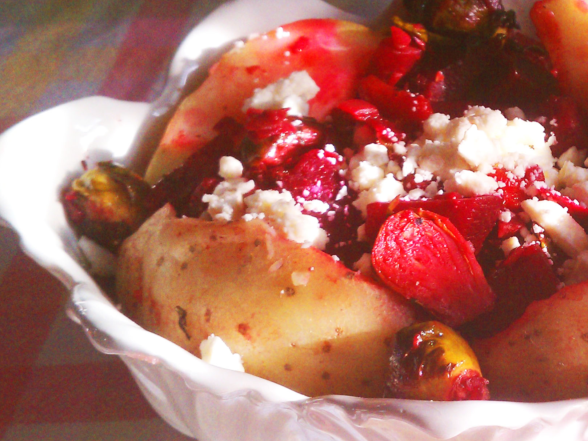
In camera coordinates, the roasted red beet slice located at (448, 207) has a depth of 0.301 metres.
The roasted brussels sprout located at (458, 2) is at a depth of 0.351 metres.
